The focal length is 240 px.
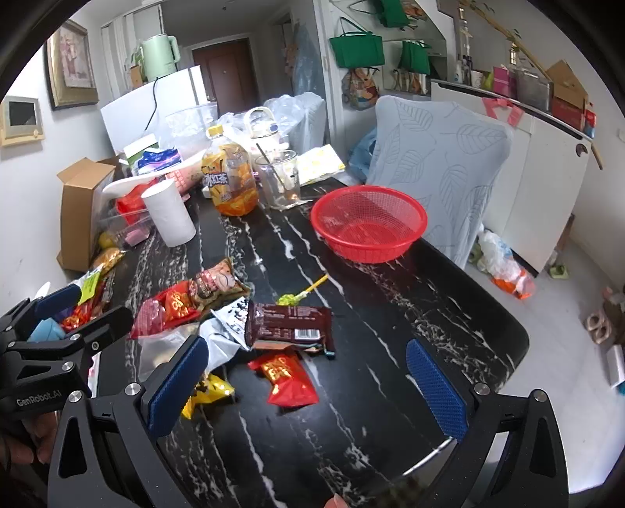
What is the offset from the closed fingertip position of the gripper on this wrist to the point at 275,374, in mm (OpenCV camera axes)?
(-34, 71, 94)

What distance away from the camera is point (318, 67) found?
1.52m

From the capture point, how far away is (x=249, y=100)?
10.137 ft

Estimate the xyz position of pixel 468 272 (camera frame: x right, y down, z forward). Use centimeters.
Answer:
(94.5, 3.3, 119.1)

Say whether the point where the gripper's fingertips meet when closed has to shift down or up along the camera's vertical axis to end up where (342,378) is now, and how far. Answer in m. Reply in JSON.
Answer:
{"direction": "down", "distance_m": 0.081}

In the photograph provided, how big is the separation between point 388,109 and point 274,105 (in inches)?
16.31

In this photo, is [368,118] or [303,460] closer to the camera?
[303,460]

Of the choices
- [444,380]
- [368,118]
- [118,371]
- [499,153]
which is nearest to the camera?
[444,380]

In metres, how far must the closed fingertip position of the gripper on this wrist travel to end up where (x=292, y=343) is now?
0.12

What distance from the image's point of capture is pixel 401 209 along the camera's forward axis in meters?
0.38

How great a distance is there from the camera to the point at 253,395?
0.23 meters

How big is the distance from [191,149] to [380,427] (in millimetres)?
811

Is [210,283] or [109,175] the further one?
[109,175]

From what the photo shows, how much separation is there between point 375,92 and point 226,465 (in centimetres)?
232.4

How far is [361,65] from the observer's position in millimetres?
1410

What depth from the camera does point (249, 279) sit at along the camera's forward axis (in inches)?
14.01

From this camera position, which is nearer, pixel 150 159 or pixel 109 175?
pixel 109 175

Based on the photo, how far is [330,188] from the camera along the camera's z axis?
0.53 meters

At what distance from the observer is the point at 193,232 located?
1.520 feet

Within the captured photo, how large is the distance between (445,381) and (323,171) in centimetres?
53.5

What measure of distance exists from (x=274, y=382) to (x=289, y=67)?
2.59m

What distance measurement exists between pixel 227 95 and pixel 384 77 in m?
2.48

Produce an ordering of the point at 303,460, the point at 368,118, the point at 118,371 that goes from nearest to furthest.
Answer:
the point at 303,460 → the point at 118,371 → the point at 368,118

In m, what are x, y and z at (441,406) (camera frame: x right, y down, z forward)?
(0.050, 0.052, 0.068)

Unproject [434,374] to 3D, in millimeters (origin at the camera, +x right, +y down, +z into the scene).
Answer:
(50, 42, 78)

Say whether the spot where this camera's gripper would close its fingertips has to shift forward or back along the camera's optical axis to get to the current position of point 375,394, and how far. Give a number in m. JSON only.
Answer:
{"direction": "forward", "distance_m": 0.087}

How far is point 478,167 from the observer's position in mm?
423
